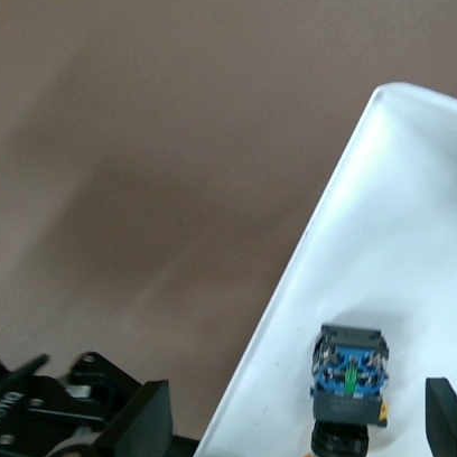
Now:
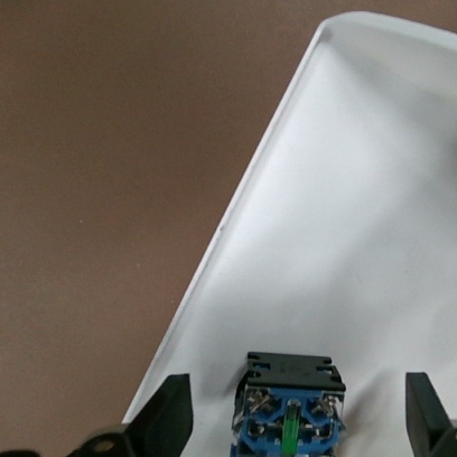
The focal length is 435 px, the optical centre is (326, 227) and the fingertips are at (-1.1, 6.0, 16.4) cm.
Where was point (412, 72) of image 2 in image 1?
[444, 122]
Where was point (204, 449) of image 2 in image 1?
[292, 386]
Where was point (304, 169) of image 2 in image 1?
[364, 195]
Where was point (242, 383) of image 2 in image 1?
[318, 344]
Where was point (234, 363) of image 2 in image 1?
[313, 329]
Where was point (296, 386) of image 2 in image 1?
[355, 347]
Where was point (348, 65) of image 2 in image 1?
[396, 115]
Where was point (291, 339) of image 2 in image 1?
[355, 316]
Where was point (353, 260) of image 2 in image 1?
[400, 257]
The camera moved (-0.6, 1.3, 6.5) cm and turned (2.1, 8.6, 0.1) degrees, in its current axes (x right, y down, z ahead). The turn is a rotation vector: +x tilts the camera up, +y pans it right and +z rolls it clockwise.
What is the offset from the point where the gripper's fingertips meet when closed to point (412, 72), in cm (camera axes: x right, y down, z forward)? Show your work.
Match in image 1: (444, 122)
Lens distortion: small
Corrected for the turn = (444, 122) rotated by (-2.1, -8.6, -0.1) degrees = (375, 141)
Shift in y = 141 - 72 = 69 px
Pixels from centre = 141 - 227 = -86 px
Depth = (focal length * move down - pixels from centre * move ahead) / shift = (435 * 1.3 - (-86) * 6.5) / 69 = (565.5 - (-559)) / 69 = 1124.5 / 69 = 16.3 cm
Right of the camera = (x - centre x) * depth / focal length = (412 - 326) * 16.3 / 435 = 3.2 cm
Down from the camera = (y - centre y) * depth / focal length = (72 - 227) * 16.3 / 435 = -5.8 cm
Offset = (right, down, depth) - fingertips = (3.2, -5.8, 16.3) - (-1.1, 6.0, 16.4) = (4.3, -11.8, -0.1) cm
Between the fingers? no
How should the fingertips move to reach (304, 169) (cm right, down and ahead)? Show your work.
Match in image 1: (364, 195)
Lens distortion: small
Corrected for the turn = (364, 195) rotated by (-2.1, -8.6, -0.1) degrees = (299, 211)
Shift in y = 211 - 169 = 42 px
Pixels from centre = 211 - 227 = -16 px
Depth = (focal length * move down - pixels from centre * move ahead) / shift = (435 * 1.3 - (-16) * 6.5) / 42 = (565.5 - (-104)) / 42 = 669.5 / 42 = 15.9 cm
Right of the camera = (x - centre x) * depth / focal length = (304 - 326) * 15.9 / 435 = -0.8 cm
Down from the camera = (y - centre y) * depth / focal length = (169 - 227) * 15.9 / 435 = -2.1 cm
Offset = (right, down, depth) - fingertips = (-0.8, -2.1, 15.9) - (-1.1, 6.0, 16.4) = (0.3, -8.1, -0.5) cm
Between the fingers? no
